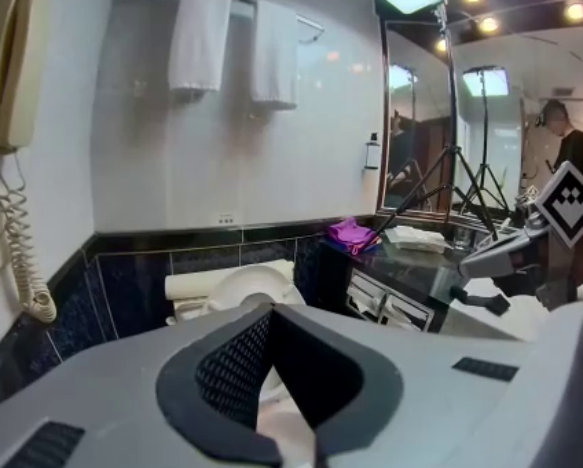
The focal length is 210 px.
How far away from the viewer does the point at (322, 190) sit?
A) 823 millimetres
B) 583 millimetres
A
How far off is the point at (260, 223) from the point at (238, 101)?
A) 220 millimetres
B) 418 millimetres
C) 61 millimetres
D) 115 millimetres
B
What's the camera depth reading for the point at (142, 281)?
A) 573 millimetres
B) 5005 millimetres
C) 2431 millimetres
D) 1181 millimetres
A
Say how far the point at (453, 171) is from the point at (139, 139).
A) 1039 millimetres
B) 10608 millimetres
C) 4889 millimetres
D) 2254 millimetres
A
Work out how much farther the point at (453, 171) lies from the camera than the point at (139, 139) does.
A) 204 millimetres
B) 96 millimetres
C) 46 millimetres
D) 432 millimetres
A
Of the point at (238, 101) and the point at (260, 223), which has the smaller depth?
A) the point at (260, 223)
B) the point at (238, 101)
B
The point at (201, 295) is less than 1000 millimetres from camera, true?
A) Yes
B) No
A
Distance between the point at (142, 281) and the point at (201, 295) please
A) 443 millimetres
B) 203 millimetres
C) 93 millimetres
D) 967 millimetres
B
